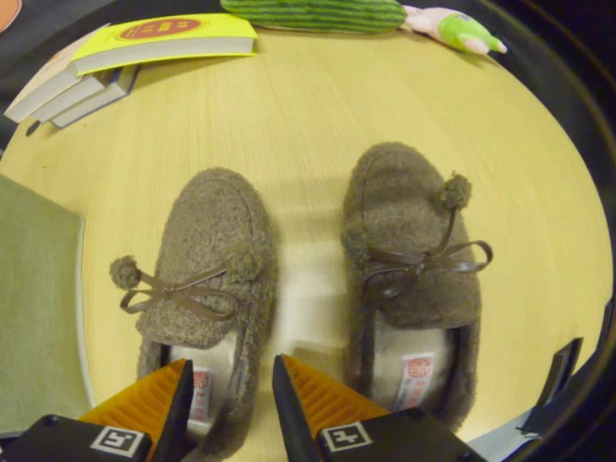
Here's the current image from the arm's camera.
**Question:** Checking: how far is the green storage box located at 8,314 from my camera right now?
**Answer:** 0.111 m

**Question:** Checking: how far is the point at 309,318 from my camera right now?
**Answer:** 0.212 m

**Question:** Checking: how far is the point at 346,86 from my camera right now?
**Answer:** 0.280 m

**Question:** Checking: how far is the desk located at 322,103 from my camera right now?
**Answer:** 0.274 m

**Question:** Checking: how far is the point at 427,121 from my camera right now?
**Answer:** 0.262 m

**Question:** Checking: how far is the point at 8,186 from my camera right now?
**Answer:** 0.136 m

